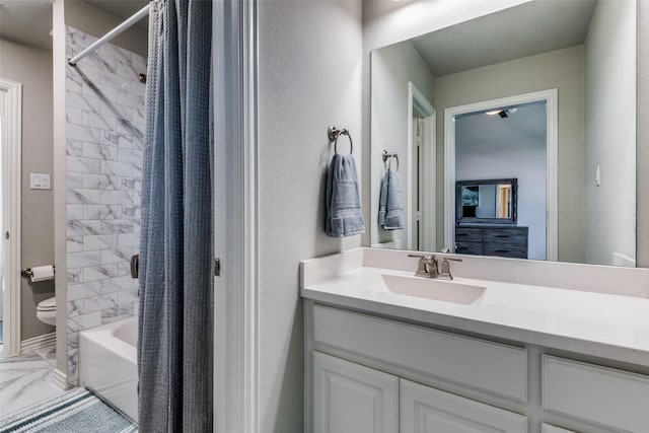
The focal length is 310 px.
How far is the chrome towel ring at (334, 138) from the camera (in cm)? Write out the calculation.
Edges: (327, 130), (353, 144)
Actual size ≈ 13.5 cm
Size in the image = √((353 - 327)² + (144 - 130)²) = 30 px
Depth = focal length × actual size / size in the image = 310 × 13.5 / 30 = 139.5 cm
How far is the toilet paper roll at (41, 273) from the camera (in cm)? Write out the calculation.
Edges: (31, 276), (54, 272)
Actual size ≈ 18.6 cm
Size in the image = √((54 - 31)² + (276 - 272)²) = 23 px
Depth = focal length × actual size / size in the image = 310 × 18.6 / 23 = 250.7 cm
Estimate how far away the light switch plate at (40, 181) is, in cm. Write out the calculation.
Edges: (29, 181), (50, 181)
Actual size ≈ 16.5 cm
Size in the image = 50 - 29 = 21 px
Depth = focal length × actual size / size in the image = 310 × 16.5 / 21 = 243.6 cm
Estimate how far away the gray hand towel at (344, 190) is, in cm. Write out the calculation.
Edges: (344, 154), (344, 237)
Actual size ≈ 35.3 cm
Size in the image = 237 - 154 = 83 px
Depth = focal length × actual size / size in the image = 310 × 35.3 / 83 = 131.8 cm
